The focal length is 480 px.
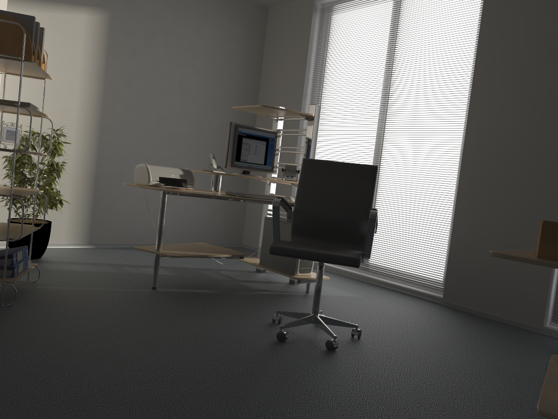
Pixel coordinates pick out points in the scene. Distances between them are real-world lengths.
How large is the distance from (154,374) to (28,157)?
2.51 m

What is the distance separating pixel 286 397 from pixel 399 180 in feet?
10.2

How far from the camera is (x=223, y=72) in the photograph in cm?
568

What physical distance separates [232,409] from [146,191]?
12.2ft

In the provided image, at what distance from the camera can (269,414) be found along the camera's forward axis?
1.82 m

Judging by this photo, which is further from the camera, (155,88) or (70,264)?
(155,88)

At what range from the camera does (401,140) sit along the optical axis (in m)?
4.69

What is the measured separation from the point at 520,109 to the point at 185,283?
9.55 ft

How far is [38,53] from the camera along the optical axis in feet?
9.90

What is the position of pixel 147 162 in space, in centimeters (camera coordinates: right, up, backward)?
(-140, 51, -518)

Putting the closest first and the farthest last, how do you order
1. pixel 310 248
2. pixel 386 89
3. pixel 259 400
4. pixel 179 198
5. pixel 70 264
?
pixel 259 400, pixel 310 248, pixel 70 264, pixel 386 89, pixel 179 198

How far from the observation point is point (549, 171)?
3.52 m

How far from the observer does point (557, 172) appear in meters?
3.48

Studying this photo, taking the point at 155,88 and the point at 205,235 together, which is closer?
the point at 155,88

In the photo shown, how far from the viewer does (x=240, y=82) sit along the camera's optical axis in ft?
19.2

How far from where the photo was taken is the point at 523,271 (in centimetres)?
362

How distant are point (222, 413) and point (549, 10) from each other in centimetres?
361

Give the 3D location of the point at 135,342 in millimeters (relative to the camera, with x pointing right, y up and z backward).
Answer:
(-713, -661, -2398)

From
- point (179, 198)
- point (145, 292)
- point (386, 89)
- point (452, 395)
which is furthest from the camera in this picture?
point (179, 198)

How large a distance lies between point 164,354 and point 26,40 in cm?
197

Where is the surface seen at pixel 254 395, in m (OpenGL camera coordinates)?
(-0.10, -0.76, -1.97)

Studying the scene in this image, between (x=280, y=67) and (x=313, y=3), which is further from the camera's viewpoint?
(x=280, y=67)

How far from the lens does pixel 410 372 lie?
2426 millimetres
